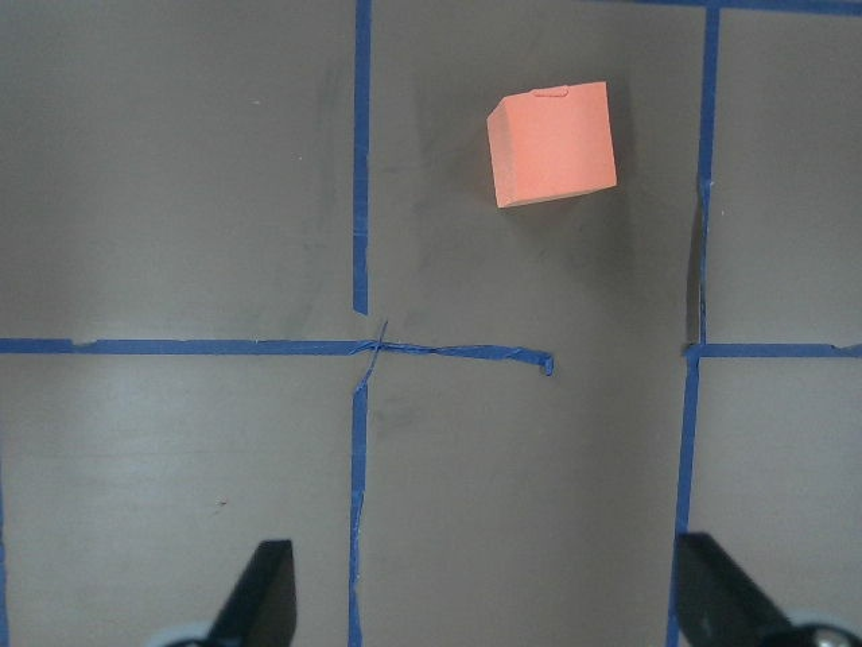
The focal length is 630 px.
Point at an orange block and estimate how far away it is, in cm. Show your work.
Pixel: (552, 148)
Edges: (490, 151), (611, 137)
Apparent span = √((611 − 490)² + (151 − 137)²) = 122 px
Actual span ≈ 7.7 cm
Distance = focal length × actual span ÷ apparent span = 630 × 7.7 ÷ 122 = 39.8 cm
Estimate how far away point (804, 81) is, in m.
0.435
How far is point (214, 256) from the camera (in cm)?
41.6
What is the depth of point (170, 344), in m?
0.420
